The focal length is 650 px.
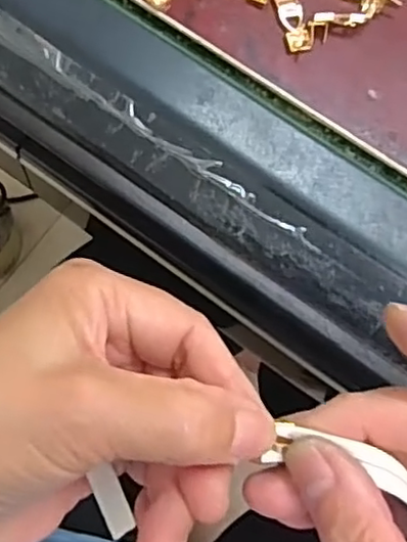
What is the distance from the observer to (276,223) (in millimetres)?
303

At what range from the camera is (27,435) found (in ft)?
0.576

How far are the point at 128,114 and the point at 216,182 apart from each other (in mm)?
53

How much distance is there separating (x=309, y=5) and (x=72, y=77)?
0.411ft

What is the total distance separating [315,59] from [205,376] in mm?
180

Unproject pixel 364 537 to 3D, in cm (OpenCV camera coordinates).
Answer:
(4.1, 6.8, 19.0)

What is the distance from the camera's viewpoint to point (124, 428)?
17.9 centimetres

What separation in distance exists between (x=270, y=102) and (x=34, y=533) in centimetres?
21.3

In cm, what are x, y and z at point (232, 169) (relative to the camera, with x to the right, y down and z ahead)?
(1.3, -4.8, 30.4)

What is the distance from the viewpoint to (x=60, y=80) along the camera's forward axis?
11.86 inches

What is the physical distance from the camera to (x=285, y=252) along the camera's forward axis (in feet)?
0.995

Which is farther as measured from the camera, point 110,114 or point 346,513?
point 110,114

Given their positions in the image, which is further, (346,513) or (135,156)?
(135,156)

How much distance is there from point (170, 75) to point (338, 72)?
0.083 m

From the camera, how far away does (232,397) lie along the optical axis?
198 millimetres

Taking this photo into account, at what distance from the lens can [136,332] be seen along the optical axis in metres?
0.212

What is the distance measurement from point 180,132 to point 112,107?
0.114ft

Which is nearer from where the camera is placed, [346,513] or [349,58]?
[346,513]

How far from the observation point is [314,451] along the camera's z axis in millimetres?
202

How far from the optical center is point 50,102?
303mm

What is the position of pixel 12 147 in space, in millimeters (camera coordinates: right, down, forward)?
(-103, -67, 339)
